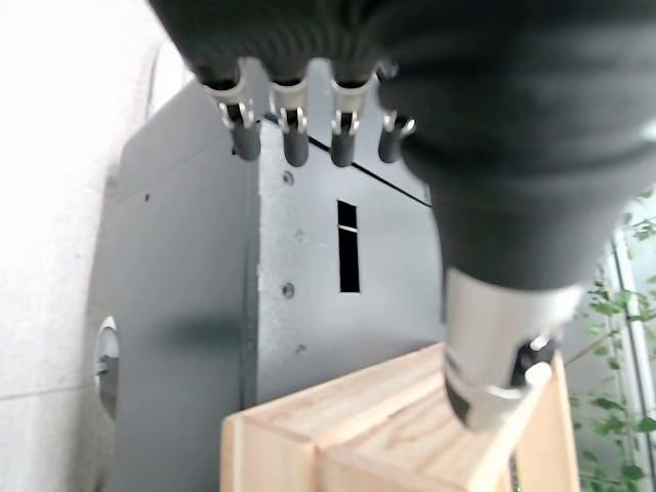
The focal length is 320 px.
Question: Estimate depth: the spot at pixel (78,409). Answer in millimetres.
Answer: Around 477 mm

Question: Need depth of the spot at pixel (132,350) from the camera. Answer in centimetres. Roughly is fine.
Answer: Around 36 cm

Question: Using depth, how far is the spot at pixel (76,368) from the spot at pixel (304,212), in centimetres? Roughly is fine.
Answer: Around 46 cm

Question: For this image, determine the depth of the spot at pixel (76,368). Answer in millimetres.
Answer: Around 482 mm

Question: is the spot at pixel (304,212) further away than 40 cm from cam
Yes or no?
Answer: No

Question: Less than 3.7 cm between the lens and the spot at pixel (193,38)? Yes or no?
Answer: No

